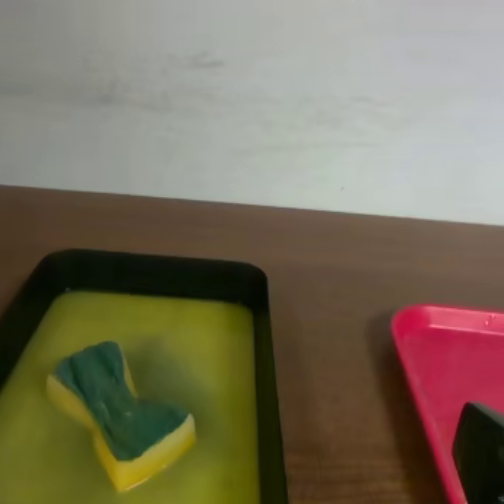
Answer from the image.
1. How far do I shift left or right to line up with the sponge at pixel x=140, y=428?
Left by 47 millimetres
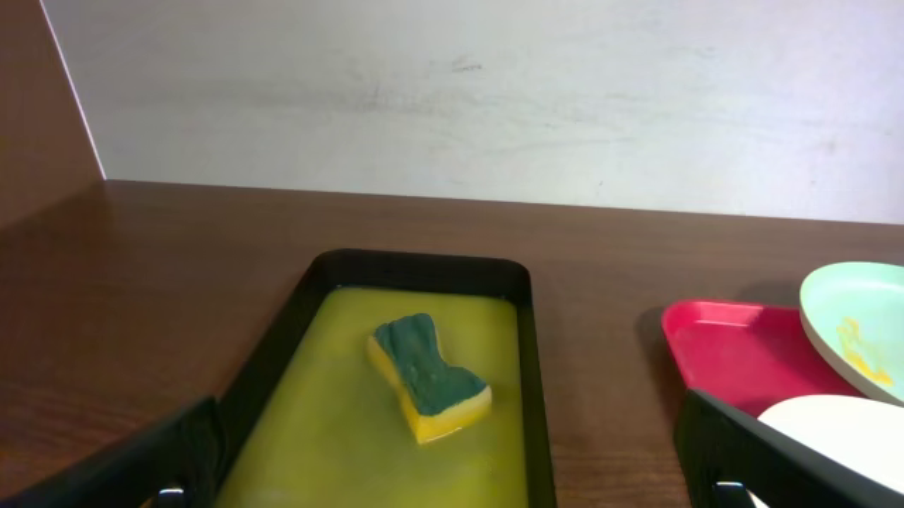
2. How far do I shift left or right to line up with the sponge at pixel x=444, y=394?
Left by 6 millimetres
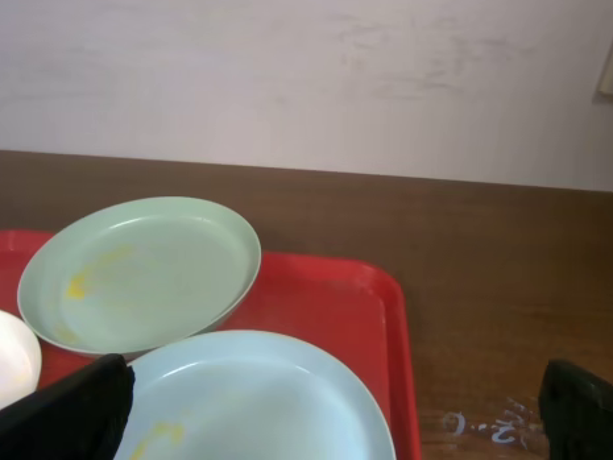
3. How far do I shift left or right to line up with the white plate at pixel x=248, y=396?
Left by 56 millimetres
